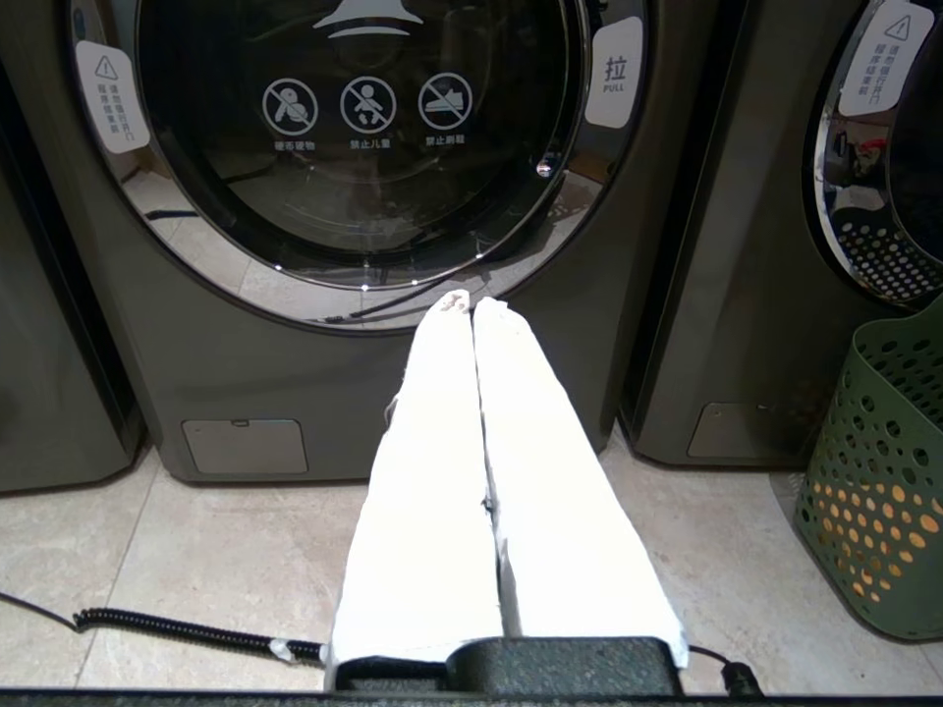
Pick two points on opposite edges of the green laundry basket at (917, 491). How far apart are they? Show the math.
Physical size ≈ 37.3 cm
Endpoints: (917, 315), (917, 639)
Apparent size = 639 - 315 = 324 px
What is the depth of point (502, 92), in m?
0.614
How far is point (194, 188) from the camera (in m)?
0.641
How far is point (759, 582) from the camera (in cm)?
81.5
